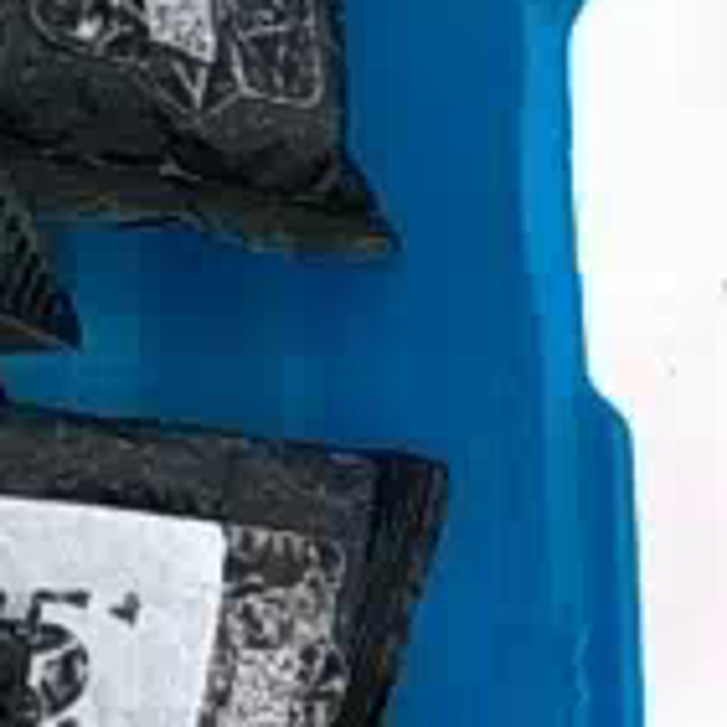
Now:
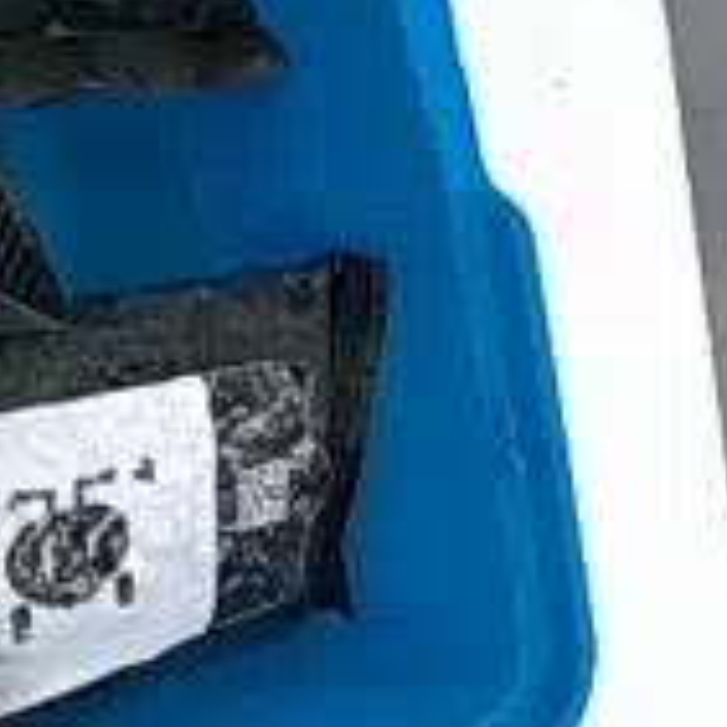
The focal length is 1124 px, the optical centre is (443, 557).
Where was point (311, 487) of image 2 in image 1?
[323, 695]
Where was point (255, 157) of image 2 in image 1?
[348, 342]
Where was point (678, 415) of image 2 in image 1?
out of view
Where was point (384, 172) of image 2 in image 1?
[478, 365]
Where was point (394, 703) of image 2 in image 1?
out of view
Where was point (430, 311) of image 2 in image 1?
[505, 515]
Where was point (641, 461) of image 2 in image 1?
out of view
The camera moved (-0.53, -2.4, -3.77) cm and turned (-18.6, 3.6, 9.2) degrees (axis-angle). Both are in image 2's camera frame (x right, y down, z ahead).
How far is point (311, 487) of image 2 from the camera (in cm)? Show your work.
Match in image 1: (323, 695)
Lens distortion: small
With the camera's turn undone = (323, 695) rotated by (18.6, -3.6, -9.2) degrees = (243, 351)
Disparity in y = 351 - 487 = -136 px
Pixels from centre = 351 - 557 = -206 px
Depth = (focal length × move down - pixels from centre × move ahead) / disparity = (1124 × (-2.4) - (-206) × (-3.77)) / (-136) = (-2697.6 - 776.62) / (-136) = -3474.22 / (-136) = 25.5 cm
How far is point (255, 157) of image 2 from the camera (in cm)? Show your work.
Match in image 1: (348, 342)
Lens distortion: small
With the camera's turn undone = (348, 342) rotated by (18.6, -3.6, -9.2) degrees = (190, -52)
Disparity in y = -52 - 157 = -209 px
Pixels from centre = -52 - 557 = -609 px
Depth = (focal length × move down - pixels from centre × move ahead) / disparity = (1124 × (-2.4) - (-609) × (-3.77)) / (-209) = (-2697.6 - 2295.93) / (-209) = -4993.53 / (-209) = 23.9 cm
